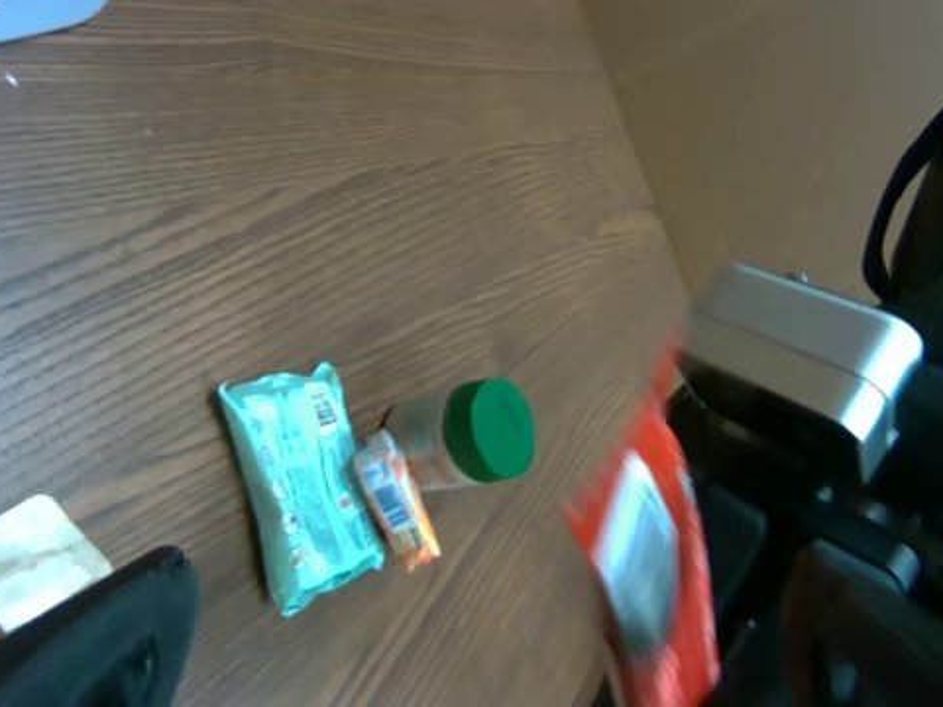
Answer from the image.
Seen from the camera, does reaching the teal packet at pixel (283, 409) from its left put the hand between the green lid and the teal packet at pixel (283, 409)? no
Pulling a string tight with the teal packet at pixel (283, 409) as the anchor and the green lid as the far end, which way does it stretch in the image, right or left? right
